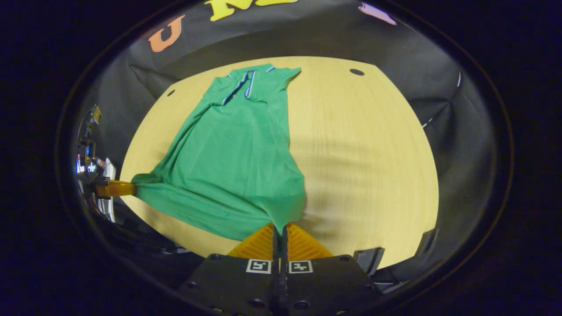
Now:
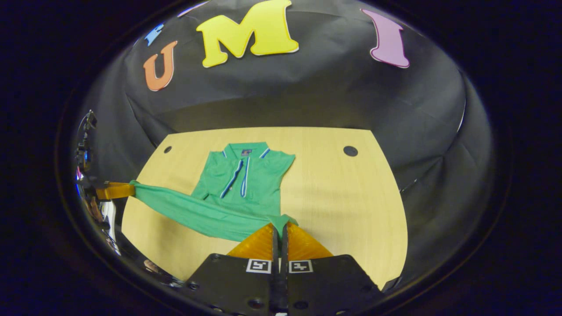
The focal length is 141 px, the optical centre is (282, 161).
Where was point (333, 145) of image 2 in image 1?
[339, 68]
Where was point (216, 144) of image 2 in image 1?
[220, 74]
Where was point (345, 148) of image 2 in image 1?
[351, 70]
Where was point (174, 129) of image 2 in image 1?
[177, 77]
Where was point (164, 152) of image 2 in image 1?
[167, 95]
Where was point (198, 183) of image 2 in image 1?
[200, 101]
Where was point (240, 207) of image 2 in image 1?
[244, 108]
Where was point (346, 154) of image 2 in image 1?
[353, 73]
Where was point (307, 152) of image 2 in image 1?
[313, 74]
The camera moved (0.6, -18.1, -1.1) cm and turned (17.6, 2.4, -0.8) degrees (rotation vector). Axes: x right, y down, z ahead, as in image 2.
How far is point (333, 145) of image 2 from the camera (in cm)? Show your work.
In image 1: (339, 68)
Lens distortion: too large to triangulate
Depth ~ 48.8 cm
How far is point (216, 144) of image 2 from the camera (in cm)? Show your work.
In image 1: (220, 74)
Lens distortion: too large to triangulate
Depth ~ 54.4 cm
